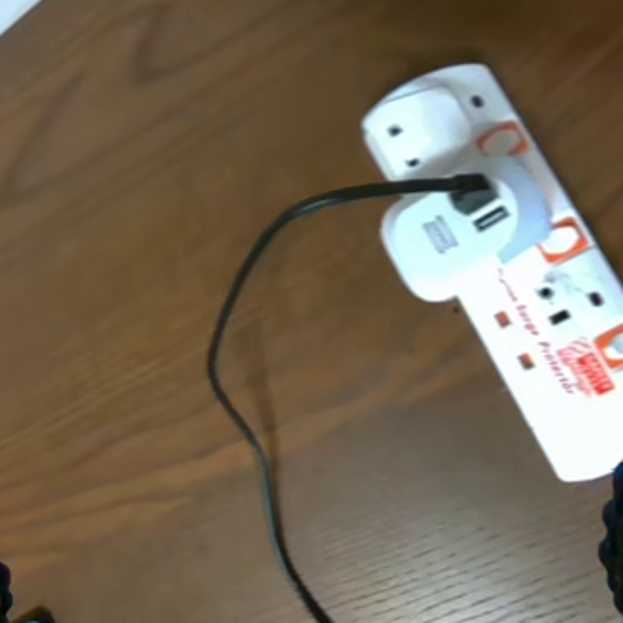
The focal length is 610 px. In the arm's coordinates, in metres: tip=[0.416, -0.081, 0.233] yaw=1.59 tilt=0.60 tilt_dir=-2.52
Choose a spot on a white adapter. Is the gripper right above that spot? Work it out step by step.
White adapter: pixel (499, 250)
Where the gripper would land: (452, 416)
Error right in the image ≈ 0.026 m
Error up in the image ≈ 0.077 m
Image right, in the arm's axes = (cos(yaw), sin(yaw)) = (cos(1.59), sin(1.59)) = (-0.019, 1.000)
Image up, in the arm's axes = (-sin(yaw), cos(yaw)) = (-1.000, -0.019)
Move = error right × image right + error up × image up = 0.026 × (-0.019, 1.000) + 0.077 × (-1.000, -0.019) = (-0.077, 0.025) m
Target = tip + move = (0.416, -0.081) + (-0.077, 0.025) = (0.339, -0.056) m
Length of the move = √((-0.077)² + 0.025²) = 0.081 m
Lined up (within 0.02 m)? 0.081 ≥ 0.02, so no
